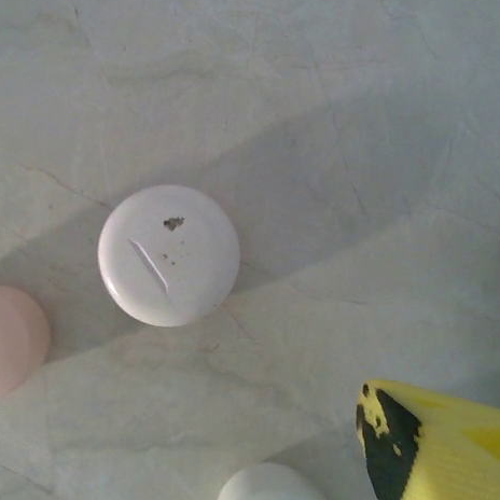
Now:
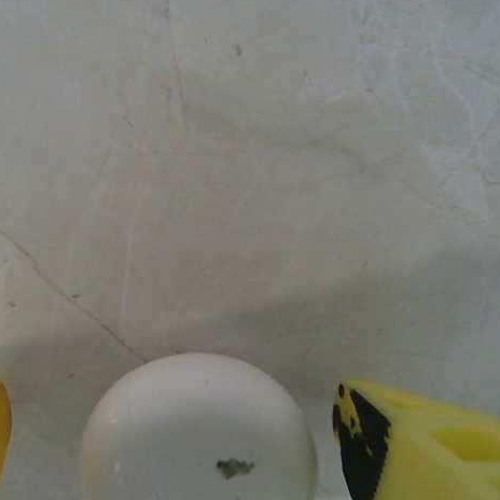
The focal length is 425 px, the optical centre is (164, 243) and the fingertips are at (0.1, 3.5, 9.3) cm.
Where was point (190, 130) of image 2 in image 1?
[114, 89]
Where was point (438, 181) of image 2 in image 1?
[244, 68]
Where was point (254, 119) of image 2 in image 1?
[142, 72]
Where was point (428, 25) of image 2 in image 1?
[204, 6]
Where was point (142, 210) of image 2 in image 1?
[103, 134]
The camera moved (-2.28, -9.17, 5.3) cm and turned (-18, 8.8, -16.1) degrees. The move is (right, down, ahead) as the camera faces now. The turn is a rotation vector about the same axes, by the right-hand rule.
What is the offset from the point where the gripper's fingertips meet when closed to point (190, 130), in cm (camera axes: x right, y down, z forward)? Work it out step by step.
In image 1: (114, 89)
Lens distortion: small
Corrected for the turn = (114, 89) rotated by (18, -8.8, 16.1) degrees = (107, -114)
Disparity in y = -114 - 130 = -244 px
Pixels from centre = -114 - 243 = -357 px
Depth = (focal length * move down - pixels from centre * move ahead) / disparity = (425 * (-9.17) - (-357) * 5.3) / (-244) = (-3897.25 - (-1892.1)) / (-244) = -2005.15 / (-244) = 8.2 cm
Right of the camera = (x - centre x) * depth / focal length = (190 - 164) * 8.2 / 425 = 0.5 cm
Down from the camera = (y - centre y) * depth / focal length = (130 - 243) * 8.2 / 425 = -2.2 cm
From the fingertips = (right, down, depth) - fingertips = (0.5, -2.2, 8.2) - (0.1, 3.5, 9.3) = (0.4, -5.7, -1.1) cm
Between the fingers? no
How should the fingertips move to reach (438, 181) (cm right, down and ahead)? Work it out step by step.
In image 1: (244, 68)
Lens distortion: small
Corrected for the turn = (244, 68) rotated by (18, -8.8, 16.1) degrees = (261, -80)
Disparity in y = -80 - 181 = -261 px
Pixels from centre = -80 - 243 = -323 px
Depth = (focal length * move down - pixels from centre * move ahead) / disparity = (425 * (-9.17) - (-323) * 5.3) / (-261) = (-3897.25 - (-1711.9)) / (-261) = -2185.35 / (-261) = 8.4 cm
Right of the camera = (x - centre x) * depth / focal length = (438 - 164) * 8.4 / 425 = 5.4 cm
Down from the camera = (y - centre y) * depth / focal length = (181 - 243) * 8.4 / 425 = -1.2 cm
From the fingertips = (right, down, depth) - fingertips = (5.4, -1.2, 8.4) - (0.1, 3.5, 9.3) = (5.3, -4.7, -0.9) cm
Between the fingers? no
